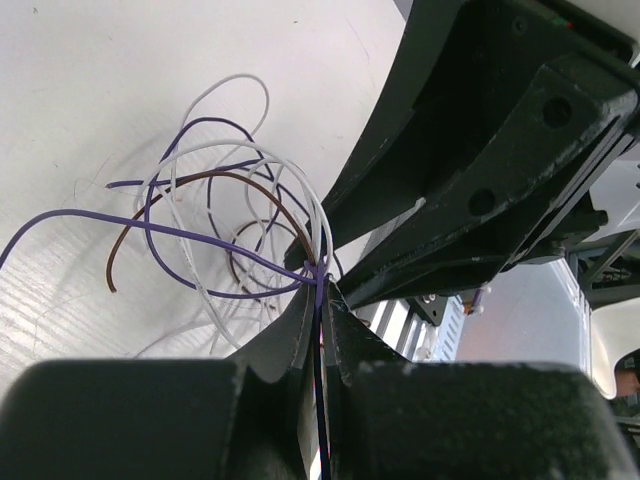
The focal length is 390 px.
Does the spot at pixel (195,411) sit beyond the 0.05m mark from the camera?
no
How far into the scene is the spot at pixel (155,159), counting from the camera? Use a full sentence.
Measured from the camera, the spot at pixel (155,159) is 0.231m away.
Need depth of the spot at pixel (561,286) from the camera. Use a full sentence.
Seen from the camera, the spot at pixel (561,286) lies at a depth of 0.712m.
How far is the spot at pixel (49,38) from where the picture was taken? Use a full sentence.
Relative to the camera, the spot at pixel (49,38) sits at a depth of 0.207m.
